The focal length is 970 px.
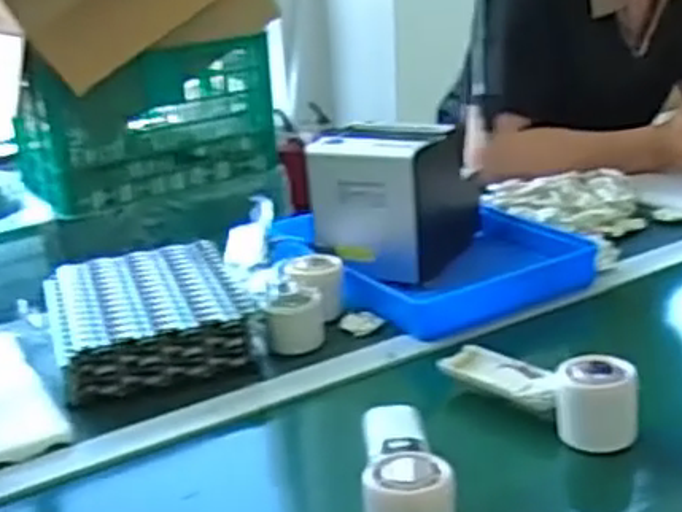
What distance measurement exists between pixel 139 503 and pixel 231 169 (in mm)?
2271

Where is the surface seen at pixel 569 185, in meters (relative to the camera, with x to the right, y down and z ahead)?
(0.288, -0.089, 1.229)

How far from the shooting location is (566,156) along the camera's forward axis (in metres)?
1.309

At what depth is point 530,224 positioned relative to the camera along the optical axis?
1144mm

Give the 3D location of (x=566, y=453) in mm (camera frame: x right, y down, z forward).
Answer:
(178, 156, 772)

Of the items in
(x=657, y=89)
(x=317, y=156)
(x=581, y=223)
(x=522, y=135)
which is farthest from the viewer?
(x=657, y=89)

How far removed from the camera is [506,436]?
0.794 meters

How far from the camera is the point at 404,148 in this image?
3.244ft

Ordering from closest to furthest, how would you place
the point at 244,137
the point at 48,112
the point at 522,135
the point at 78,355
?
the point at 78,355
the point at 522,135
the point at 48,112
the point at 244,137

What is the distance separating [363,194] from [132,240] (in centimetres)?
186.1

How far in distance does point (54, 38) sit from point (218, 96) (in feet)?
1.836

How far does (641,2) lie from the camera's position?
1403 mm

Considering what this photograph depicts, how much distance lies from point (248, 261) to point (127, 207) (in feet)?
5.506

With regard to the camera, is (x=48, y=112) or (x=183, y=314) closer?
(x=183, y=314)

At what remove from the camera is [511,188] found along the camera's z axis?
4.065 feet

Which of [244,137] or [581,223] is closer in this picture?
[581,223]

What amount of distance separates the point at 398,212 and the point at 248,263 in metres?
0.232

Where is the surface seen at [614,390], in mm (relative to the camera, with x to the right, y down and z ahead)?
(201, 99, 720)

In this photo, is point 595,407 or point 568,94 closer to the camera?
point 595,407

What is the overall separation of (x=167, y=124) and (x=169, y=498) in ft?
6.977

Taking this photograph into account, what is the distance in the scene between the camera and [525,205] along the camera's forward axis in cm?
119.6

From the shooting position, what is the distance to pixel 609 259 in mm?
1068

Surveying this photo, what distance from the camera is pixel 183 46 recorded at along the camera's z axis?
9.025 feet
